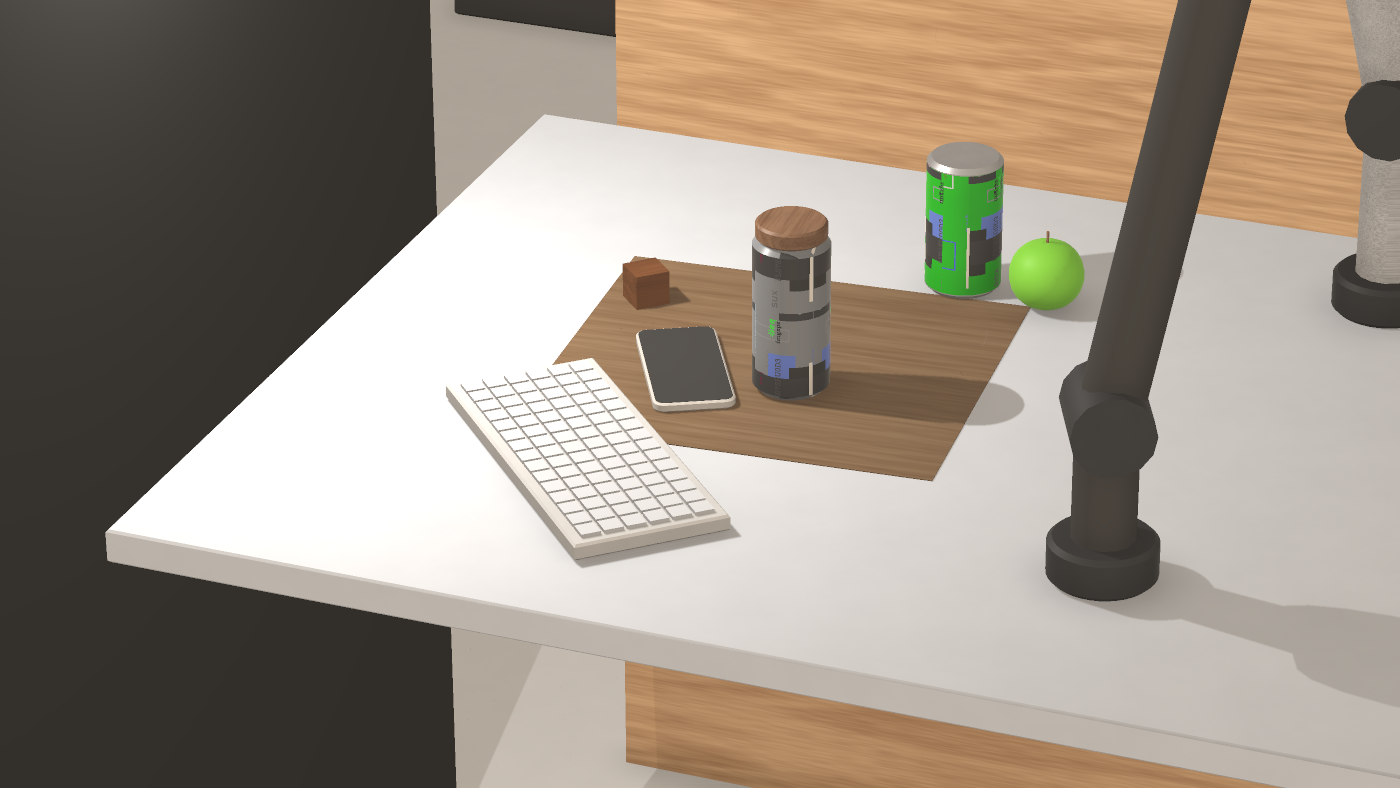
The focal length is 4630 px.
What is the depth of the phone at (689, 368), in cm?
384.0
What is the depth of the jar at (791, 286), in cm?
383.8
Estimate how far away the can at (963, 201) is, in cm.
397.7
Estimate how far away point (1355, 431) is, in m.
3.76
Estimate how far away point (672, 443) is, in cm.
374.4
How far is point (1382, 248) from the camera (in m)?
3.91
